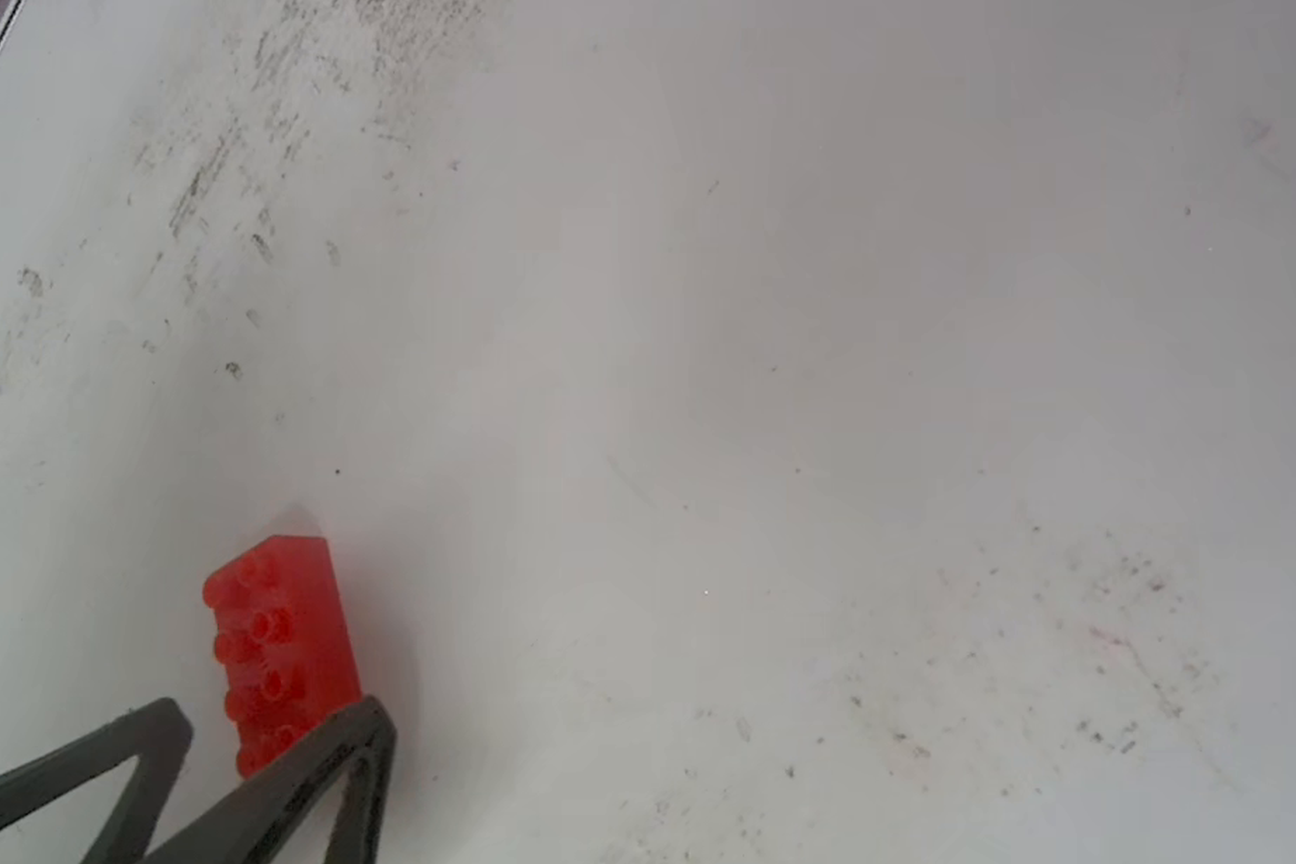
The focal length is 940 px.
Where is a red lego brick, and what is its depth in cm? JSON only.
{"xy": [273, 596], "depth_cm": 27.0}
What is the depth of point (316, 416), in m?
0.299
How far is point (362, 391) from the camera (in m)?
0.291
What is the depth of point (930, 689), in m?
0.205
